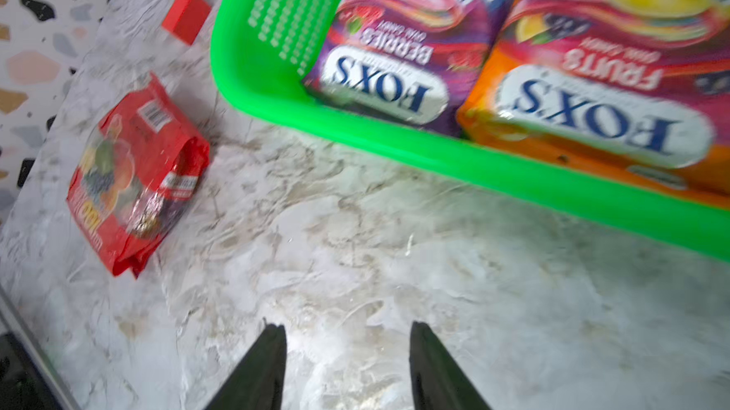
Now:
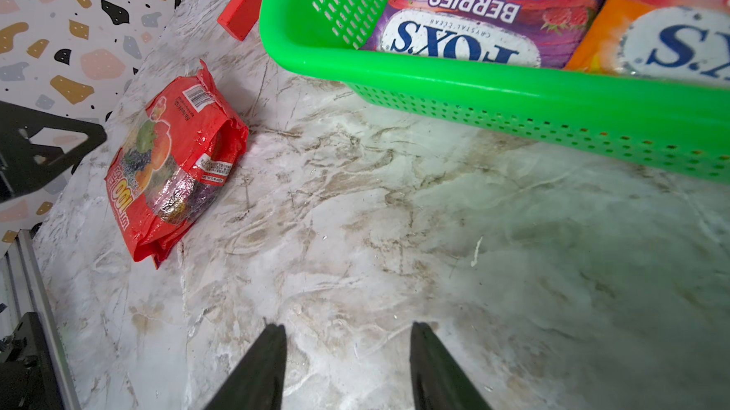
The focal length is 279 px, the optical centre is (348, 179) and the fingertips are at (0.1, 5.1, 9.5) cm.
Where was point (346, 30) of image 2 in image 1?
[291, 57]
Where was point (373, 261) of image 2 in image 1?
[332, 258]
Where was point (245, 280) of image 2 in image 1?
[224, 282]
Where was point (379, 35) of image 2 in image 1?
[321, 67]
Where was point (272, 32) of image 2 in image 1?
[223, 74]
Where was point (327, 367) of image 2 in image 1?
[300, 344]
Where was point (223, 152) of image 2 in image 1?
[188, 167]
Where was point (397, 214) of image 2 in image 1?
[349, 217]
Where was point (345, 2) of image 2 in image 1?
[287, 34]
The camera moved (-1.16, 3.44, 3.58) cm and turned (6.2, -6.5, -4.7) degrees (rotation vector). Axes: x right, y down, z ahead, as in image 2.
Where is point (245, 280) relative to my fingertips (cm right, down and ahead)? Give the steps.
Same point in image 1: (224, 282)
Lens distortion: small, but non-square pixels can throw off triangulation
Depth by eye ≈ 24.4 cm
Right of the camera ≈ -9.0 cm
Down from the camera ≈ 8.3 cm
Offset = (right, down, depth) - fingertips = (-9.0, 8.3, 24.4) - (0.1, 5.1, 9.5) = (-9.1, 3.2, 14.9) cm
Is that point where the fingertips would close? no
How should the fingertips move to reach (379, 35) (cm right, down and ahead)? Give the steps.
Same point in image 1: (321, 67)
Lens distortion: small
Without the rotation = (321, 67) rotated by (-6.2, 6.5, 4.7) degrees = (361, 100)
Disparity in y = 100 - 35 = 65 px
Pixels from centre = 100 - 179 = -79 px
Depth = (focal length × move down - pixels from centre × move ahead) / disparity = (279 × 3.44 - (-79) × 3.58) / 65 = (959.76 - (-282.82)) / 65 = 1242.58 / 65 = 19.1 cm
Right of the camera ≈ 2.1 cm
Down from the camera ≈ -9.2 cm
Offset = (right, down, depth) - fingertips = (2.1, -9.2, 19.1) - (0.1, 5.1, 9.5) = (2.0, -14.3, 9.6) cm
Is that point where the fingertips would close? no
